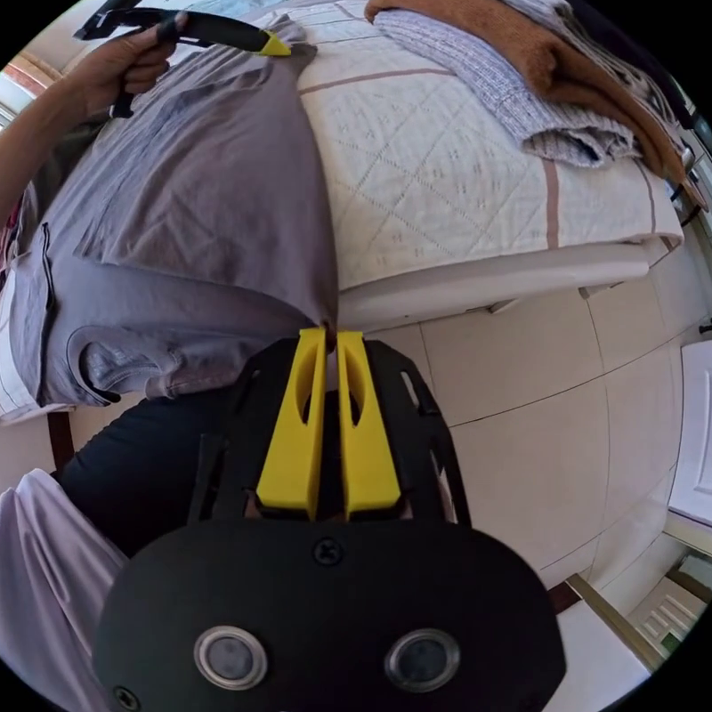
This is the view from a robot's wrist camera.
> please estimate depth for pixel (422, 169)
It's about 13.9 centimetres away.
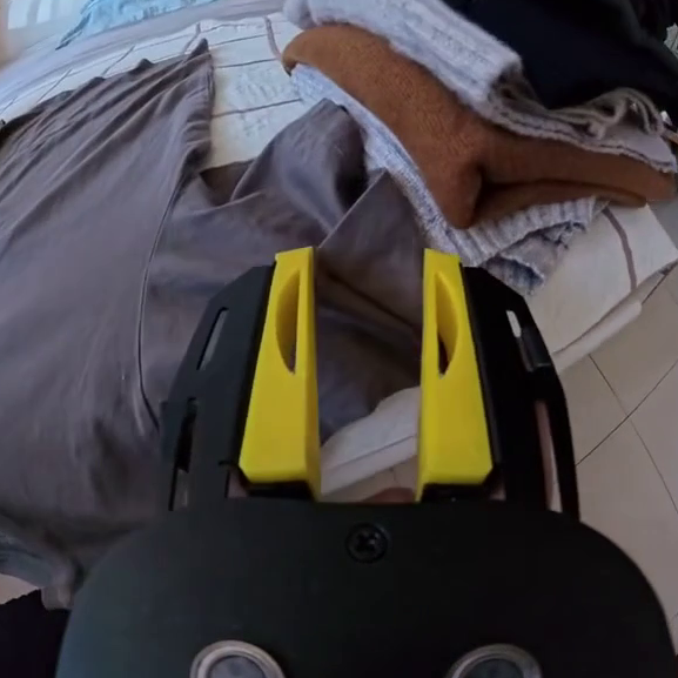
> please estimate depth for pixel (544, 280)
It's about 17.5 centimetres away.
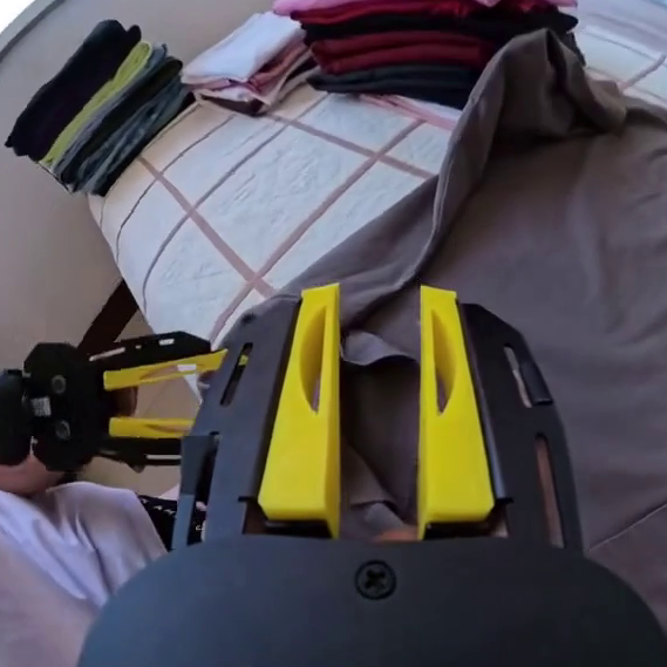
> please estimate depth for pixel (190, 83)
It's about 59.9 centimetres away.
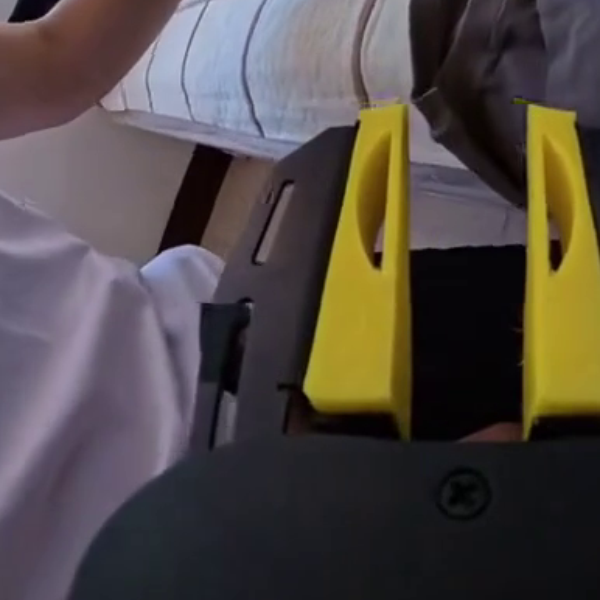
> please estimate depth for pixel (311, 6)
It's about 35.5 centimetres away.
